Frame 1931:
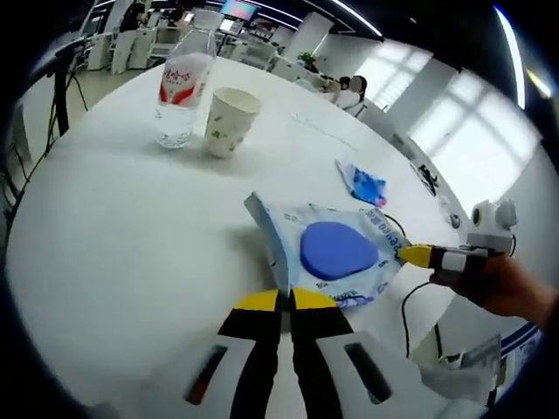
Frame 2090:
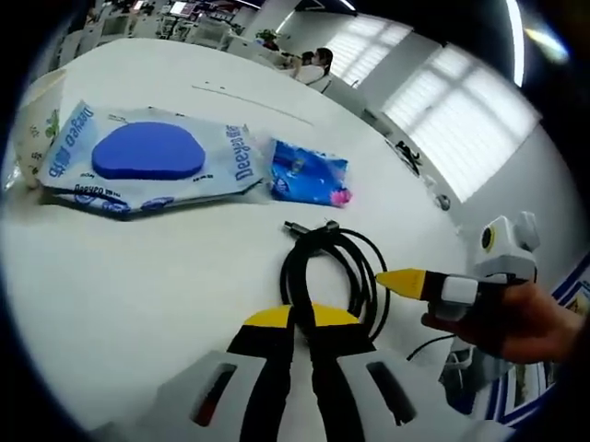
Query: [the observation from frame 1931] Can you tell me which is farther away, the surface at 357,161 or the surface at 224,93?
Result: It would be the surface at 357,161.
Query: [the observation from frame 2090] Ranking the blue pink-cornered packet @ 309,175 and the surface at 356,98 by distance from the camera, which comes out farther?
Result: Farther: the surface at 356,98
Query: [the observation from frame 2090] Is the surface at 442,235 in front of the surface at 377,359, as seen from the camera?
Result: no
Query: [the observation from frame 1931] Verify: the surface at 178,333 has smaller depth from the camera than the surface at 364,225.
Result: yes
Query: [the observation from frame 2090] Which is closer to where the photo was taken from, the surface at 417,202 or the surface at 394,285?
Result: The surface at 394,285 is closest.
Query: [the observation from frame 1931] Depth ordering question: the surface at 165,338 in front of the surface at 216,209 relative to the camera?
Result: yes
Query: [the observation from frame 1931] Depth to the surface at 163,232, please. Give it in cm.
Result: Its depth is about 14.3 centimetres.
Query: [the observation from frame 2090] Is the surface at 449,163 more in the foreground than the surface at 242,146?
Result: no
